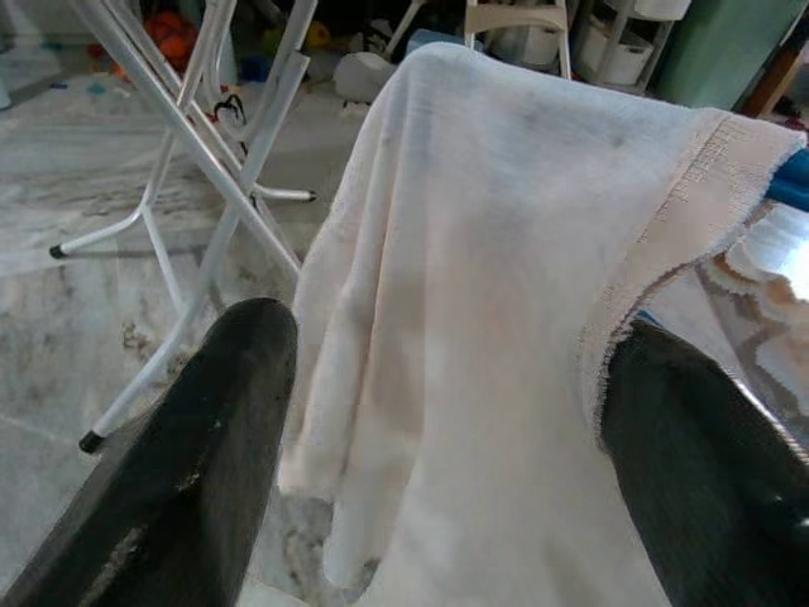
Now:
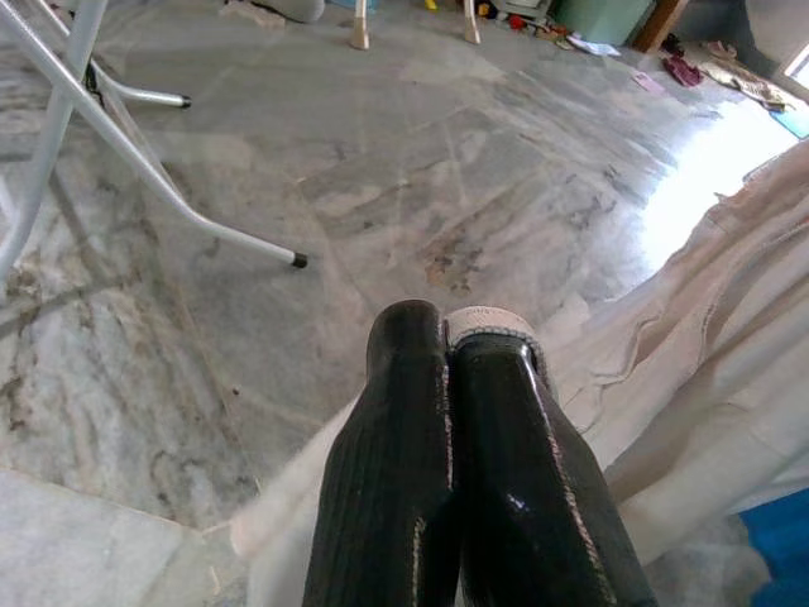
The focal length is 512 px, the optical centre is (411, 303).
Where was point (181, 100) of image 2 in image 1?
[308, 195]
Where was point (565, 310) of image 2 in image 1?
hidden
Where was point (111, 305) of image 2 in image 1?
hidden
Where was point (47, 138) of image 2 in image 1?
[215, 244]
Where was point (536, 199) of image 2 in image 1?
hidden
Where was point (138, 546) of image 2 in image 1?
out of view
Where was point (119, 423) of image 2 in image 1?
hidden
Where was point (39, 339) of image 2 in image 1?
hidden
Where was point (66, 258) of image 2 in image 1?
hidden
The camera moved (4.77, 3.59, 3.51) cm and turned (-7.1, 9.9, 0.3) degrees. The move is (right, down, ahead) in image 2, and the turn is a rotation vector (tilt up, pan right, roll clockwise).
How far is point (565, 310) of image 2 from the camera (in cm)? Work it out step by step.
Match in image 1: hidden, so can't triangulate
Depth by eye ≈ 114.7 cm
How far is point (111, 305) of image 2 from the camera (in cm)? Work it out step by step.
Match in image 1: hidden, so can't triangulate
Depth by eye ≈ 84.3 cm
